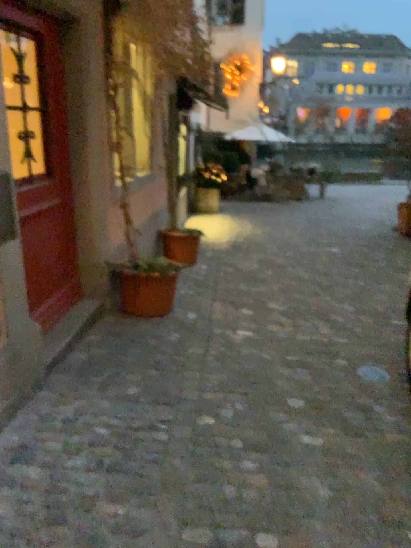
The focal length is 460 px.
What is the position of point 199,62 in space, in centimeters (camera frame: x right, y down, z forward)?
(-5, -190, 422)

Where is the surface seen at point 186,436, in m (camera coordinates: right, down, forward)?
(-0.08, 0.75, 2.04)

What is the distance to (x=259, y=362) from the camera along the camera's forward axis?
2.84m

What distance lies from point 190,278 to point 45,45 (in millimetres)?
2526

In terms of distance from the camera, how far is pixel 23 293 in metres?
2.27

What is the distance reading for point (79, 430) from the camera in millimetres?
2053

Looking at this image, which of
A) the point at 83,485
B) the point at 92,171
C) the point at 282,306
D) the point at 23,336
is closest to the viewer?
the point at 83,485

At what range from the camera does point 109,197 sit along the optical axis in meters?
3.49

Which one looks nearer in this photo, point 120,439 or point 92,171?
point 120,439

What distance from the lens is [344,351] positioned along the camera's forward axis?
3047 millimetres

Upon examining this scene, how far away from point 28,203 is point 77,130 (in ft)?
2.64

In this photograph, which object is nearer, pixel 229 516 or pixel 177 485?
pixel 229 516

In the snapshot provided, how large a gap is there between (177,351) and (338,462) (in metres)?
1.29

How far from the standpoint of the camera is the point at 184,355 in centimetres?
288

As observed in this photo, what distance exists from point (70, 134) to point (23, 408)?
1.84 meters

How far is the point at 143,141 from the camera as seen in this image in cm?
478

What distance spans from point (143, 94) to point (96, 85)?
60.2 inches

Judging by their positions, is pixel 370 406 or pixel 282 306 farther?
pixel 282 306

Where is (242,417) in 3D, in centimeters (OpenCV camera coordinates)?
(18, 72, 221)

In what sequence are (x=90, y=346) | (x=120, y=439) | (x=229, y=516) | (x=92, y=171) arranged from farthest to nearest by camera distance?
(x=92, y=171)
(x=90, y=346)
(x=120, y=439)
(x=229, y=516)

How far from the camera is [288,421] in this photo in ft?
7.21

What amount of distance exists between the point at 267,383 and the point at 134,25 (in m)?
2.70

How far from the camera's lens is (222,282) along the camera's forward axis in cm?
457
